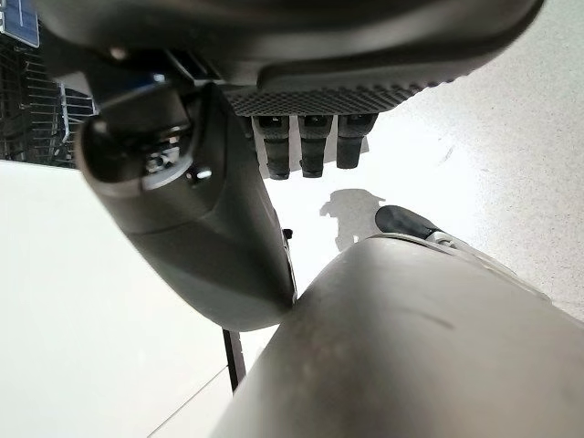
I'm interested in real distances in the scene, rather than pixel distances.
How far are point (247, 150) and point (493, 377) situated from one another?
0.255 ft

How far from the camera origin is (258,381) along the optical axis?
0.07 m

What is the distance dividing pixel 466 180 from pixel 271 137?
0.58 meters

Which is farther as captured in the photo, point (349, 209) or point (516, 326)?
point (349, 209)

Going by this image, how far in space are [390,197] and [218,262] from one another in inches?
23.74

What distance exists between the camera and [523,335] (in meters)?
0.08

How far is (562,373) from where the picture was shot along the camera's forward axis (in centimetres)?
7.4

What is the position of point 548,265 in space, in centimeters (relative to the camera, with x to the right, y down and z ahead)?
(51.9, 7.4, 53.5)

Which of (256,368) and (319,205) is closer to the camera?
(256,368)

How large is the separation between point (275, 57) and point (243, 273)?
0.05 meters

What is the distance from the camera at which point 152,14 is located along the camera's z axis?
43 mm

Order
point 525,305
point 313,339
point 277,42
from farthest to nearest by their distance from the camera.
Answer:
point 525,305, point 313,339, point 277,42

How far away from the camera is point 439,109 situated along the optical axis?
587mm

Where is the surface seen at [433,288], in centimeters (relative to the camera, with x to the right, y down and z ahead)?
(4.8, 2.0, 8.9)

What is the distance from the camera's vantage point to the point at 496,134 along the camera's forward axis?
55.7 centimetres

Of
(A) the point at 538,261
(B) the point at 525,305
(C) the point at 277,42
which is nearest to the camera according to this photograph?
(C) the point at 277,42

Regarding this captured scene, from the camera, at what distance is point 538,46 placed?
1.765 feet

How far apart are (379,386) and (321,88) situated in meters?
0.07

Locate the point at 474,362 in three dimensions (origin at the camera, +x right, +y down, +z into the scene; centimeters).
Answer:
(4.4, 3.2, 6.5)

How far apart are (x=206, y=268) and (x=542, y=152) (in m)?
0.72

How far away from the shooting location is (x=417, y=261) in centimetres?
10.3

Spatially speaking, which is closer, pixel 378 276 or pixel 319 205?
pixel 378 276

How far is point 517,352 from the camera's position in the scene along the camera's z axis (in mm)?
74
